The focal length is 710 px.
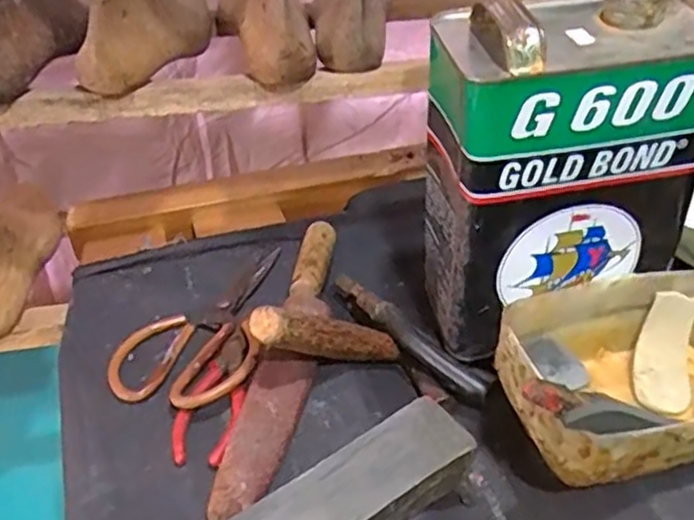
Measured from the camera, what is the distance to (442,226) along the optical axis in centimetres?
52.5

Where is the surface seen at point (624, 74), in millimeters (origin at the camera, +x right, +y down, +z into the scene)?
(159, -106, 410)

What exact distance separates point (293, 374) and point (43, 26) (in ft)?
1.024

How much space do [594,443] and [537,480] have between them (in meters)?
0.095

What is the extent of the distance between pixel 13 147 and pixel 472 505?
0.740 metres

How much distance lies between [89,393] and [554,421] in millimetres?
326

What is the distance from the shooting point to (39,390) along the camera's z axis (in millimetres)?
838

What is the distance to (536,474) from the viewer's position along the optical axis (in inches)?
19.41

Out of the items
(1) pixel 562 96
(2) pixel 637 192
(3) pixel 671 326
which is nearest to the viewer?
(1) pixel 562 96

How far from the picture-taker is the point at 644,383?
20.10 inches

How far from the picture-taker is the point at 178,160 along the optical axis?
1.014m

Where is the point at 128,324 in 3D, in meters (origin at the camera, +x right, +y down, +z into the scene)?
(-0.179, 0.053, 0.573)

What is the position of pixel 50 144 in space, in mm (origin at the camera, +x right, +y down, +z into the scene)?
(-400, -155, 940)

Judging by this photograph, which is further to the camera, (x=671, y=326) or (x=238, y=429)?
(x=671, y=326)

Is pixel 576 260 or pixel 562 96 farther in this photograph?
pixel 576 260

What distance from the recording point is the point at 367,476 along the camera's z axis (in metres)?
0.433

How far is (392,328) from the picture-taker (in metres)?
0.586

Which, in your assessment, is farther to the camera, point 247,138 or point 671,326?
point 247,138

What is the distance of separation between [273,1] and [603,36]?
215 millimetres

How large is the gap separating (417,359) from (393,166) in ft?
0.810

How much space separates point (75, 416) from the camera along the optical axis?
19.81 inches

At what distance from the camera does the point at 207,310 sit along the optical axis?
0.573 metres

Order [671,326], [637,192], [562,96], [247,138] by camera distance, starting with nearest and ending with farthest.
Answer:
[562,96]
[637,192]
[671,326]
[247,138]
